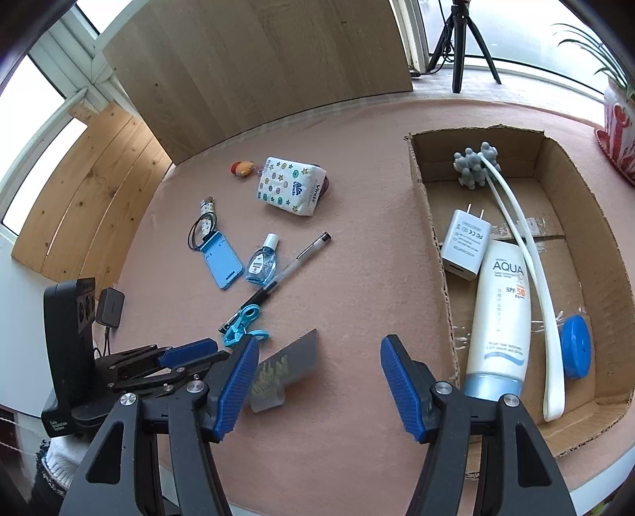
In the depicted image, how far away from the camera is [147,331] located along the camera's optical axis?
0.288 m

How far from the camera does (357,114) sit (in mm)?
320

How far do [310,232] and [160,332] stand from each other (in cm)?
24.0

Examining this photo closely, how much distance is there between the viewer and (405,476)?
0.435 ft

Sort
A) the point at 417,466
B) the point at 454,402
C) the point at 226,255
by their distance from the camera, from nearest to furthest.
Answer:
the point at 454,402
the point at 417,466
the point at 226,255

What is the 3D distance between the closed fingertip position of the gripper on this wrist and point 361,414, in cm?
8.7

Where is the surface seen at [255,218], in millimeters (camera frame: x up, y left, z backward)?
(71, 78, -292)

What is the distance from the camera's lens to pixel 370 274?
0.697 ft

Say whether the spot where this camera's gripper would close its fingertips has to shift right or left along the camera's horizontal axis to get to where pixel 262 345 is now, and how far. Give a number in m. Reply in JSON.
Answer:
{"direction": "left", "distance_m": 0.053}

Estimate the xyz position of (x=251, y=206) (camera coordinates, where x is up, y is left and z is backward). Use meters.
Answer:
(0.091, 0.088, -0.305)

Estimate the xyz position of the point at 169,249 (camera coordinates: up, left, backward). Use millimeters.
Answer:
(41, 238, -340)

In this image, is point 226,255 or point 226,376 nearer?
point 226,376

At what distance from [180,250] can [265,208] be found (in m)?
0.153

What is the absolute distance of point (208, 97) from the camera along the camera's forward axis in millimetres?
352

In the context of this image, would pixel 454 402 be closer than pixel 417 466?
Yes

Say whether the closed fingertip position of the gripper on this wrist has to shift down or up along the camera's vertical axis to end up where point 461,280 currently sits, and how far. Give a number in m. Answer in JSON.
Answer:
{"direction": "up", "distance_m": 0.033}

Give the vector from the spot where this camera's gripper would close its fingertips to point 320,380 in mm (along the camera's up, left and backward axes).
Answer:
(-50, -1, -60)

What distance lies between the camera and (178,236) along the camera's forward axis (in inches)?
13.53

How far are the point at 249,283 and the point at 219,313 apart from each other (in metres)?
0.048

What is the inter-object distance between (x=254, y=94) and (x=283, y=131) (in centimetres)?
10.8

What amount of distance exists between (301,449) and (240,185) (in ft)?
1.128

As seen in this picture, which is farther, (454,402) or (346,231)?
(346,231)

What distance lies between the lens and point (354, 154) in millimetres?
282

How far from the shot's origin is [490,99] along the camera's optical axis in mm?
258

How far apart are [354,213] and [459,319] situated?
145 mm

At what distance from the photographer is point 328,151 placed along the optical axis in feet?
0.986

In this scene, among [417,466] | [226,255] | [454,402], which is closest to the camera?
[454,402]
